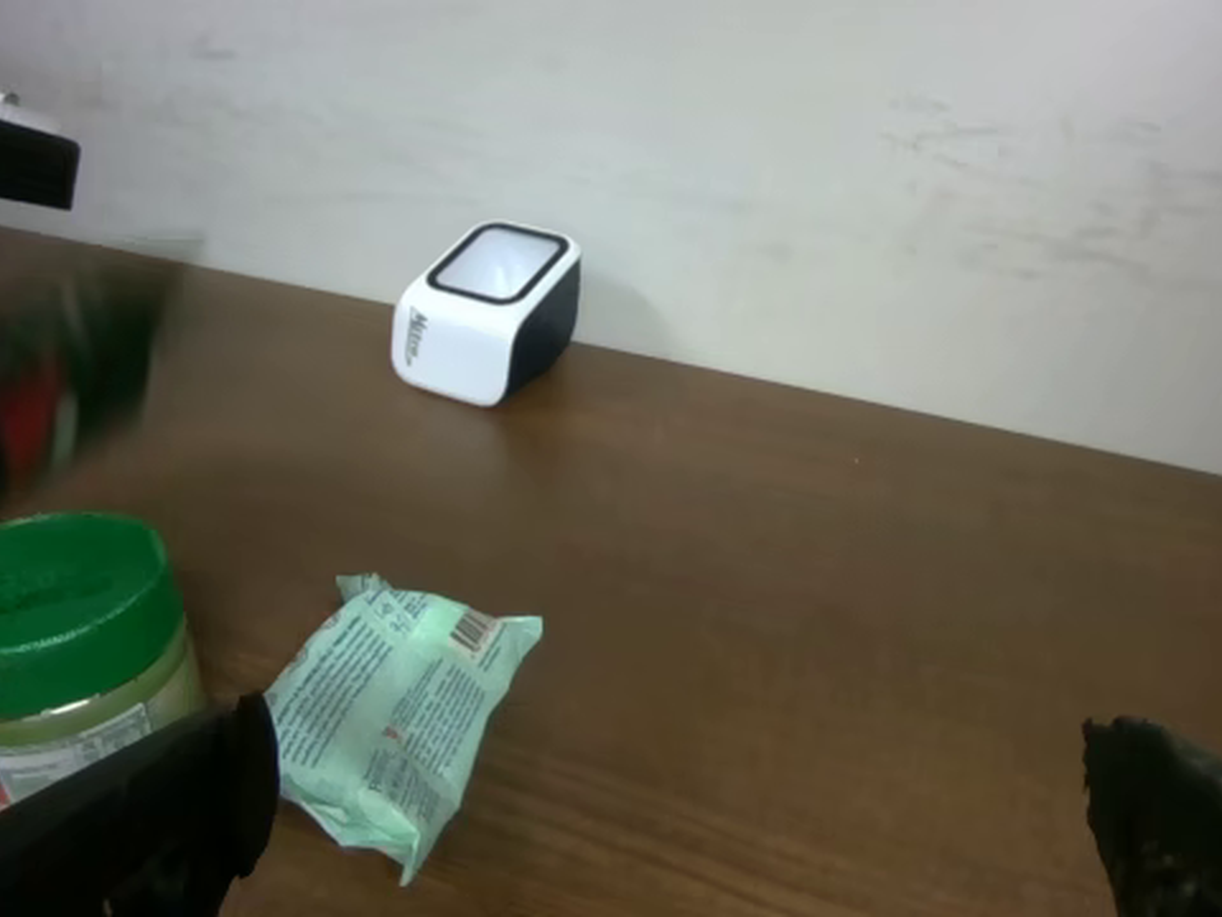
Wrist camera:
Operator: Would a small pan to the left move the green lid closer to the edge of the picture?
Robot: no
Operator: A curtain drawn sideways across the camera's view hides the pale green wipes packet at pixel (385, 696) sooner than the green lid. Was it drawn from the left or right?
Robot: right
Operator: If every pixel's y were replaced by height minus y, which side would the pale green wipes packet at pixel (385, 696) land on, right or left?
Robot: left
